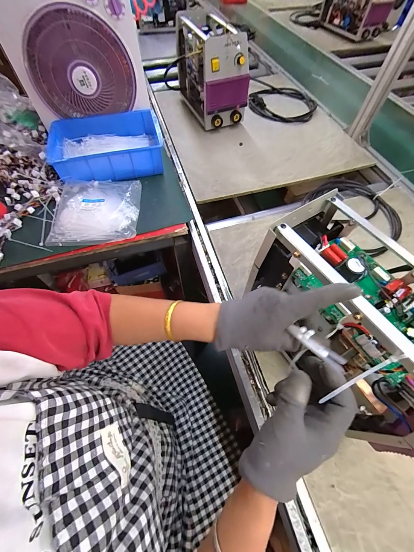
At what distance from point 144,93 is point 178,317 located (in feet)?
3.103

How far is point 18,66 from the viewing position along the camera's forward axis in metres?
0.578

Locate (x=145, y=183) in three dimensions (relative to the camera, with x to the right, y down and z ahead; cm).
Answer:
(-17.5, -26.3, 67.3)

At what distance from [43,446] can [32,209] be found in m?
0.582

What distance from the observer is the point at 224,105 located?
2.570ft

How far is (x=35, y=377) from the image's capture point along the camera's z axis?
252 millimetres

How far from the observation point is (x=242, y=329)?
0.281 meters

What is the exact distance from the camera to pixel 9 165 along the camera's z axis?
0.657 m

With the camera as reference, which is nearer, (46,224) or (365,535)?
(365,535)

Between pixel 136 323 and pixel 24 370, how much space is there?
0.148 meters

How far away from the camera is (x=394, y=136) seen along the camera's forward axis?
0.843 metres

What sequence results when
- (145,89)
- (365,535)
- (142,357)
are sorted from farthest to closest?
(145,89), (142,357), (365,535)

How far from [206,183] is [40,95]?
49.5 centimetres

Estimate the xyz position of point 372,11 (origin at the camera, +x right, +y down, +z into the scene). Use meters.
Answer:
(0.868, -1.385, 1.236)

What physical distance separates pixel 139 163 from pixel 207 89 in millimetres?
340

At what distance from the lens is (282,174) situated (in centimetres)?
74.0

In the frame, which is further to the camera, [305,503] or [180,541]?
[180,541]

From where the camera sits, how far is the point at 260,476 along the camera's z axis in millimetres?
239

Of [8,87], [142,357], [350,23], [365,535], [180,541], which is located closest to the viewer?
[365,535]

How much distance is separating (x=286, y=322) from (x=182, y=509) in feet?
1.486

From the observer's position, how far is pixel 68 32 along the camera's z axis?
0.550 metres

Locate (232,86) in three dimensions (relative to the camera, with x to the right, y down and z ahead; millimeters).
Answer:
(81, -600, 748)
